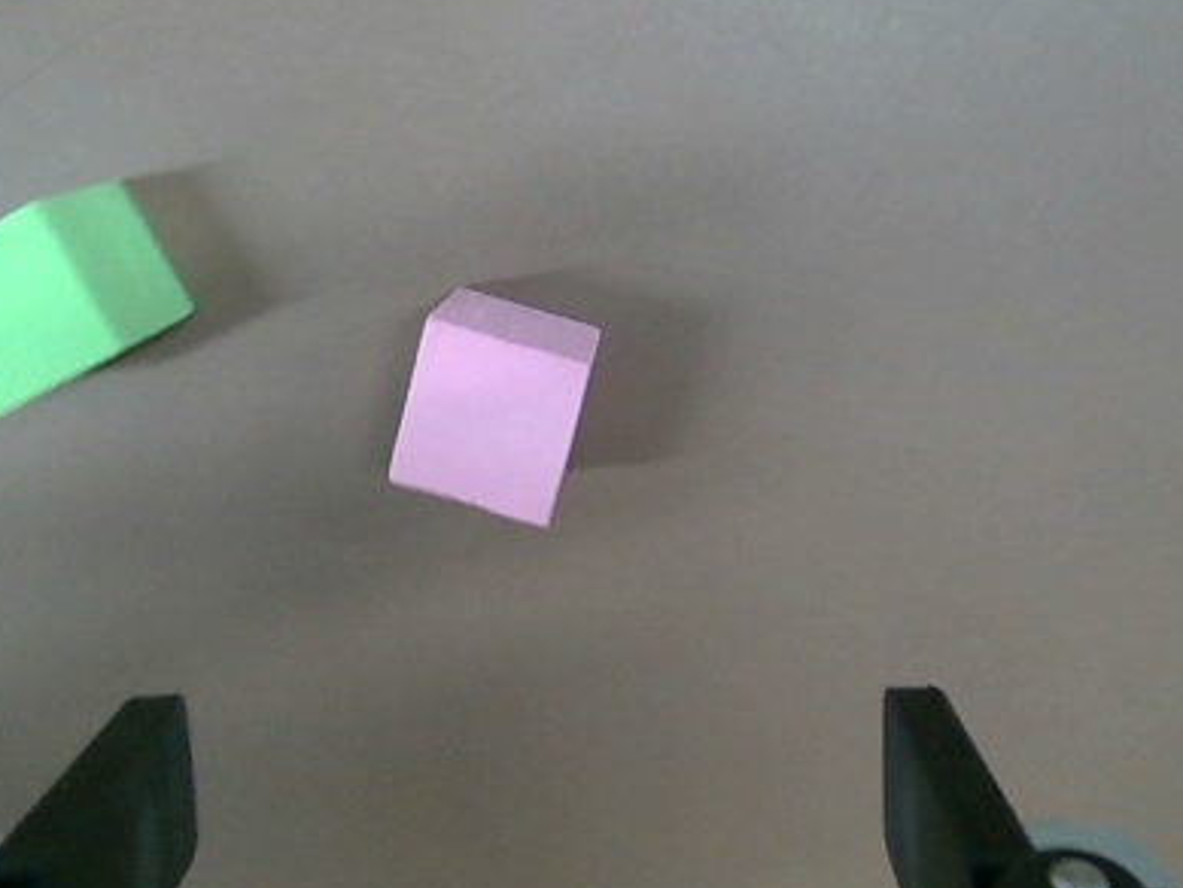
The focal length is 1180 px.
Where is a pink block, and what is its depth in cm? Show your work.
Location: (500, 378)
Endpoints: (465, 503), (519, 306)
Apparent span = sqrt((519 - 465)^2 + (503 - 306)^2) = 204 px
Real span: about 7.5 cm
Distance from the camera = focal length * real span / apparent span = 1180 * 7.5 / 204 = 43.4 cm
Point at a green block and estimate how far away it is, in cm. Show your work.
Location: (59, 287)
Endpoints: (6, 220), (89, 369)
Apparent span = sqrt((89 - 6)^2 + (369 - 220)^2) = 171 px
Real span: about 5.9 cm
Distance from the camera = focal length * real span / apparent span = 1180 * 5.9 / 171 = 40.7 cm
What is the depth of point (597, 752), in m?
0.497
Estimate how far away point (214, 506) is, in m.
0.489
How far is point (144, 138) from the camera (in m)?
0.463
